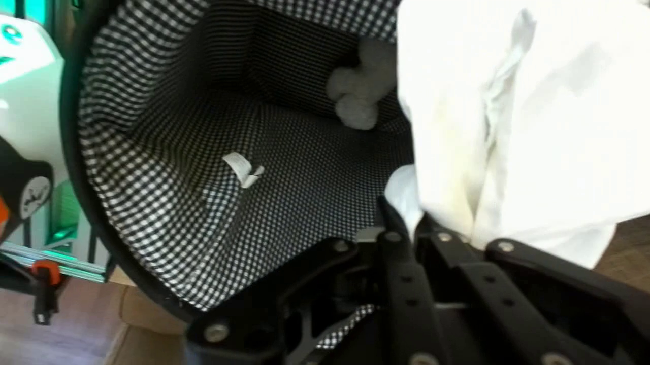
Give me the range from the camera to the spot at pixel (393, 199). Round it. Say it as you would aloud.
Sixteen centimetres.
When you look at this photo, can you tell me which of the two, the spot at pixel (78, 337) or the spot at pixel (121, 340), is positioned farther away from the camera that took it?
The spot at pixel (78, 337).
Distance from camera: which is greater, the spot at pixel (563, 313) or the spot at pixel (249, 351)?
The spot at pixel (563, 313).
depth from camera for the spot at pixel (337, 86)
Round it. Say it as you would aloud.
Fifty-two centimetres.
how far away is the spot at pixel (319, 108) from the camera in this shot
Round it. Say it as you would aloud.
Fifty-five centimetres.
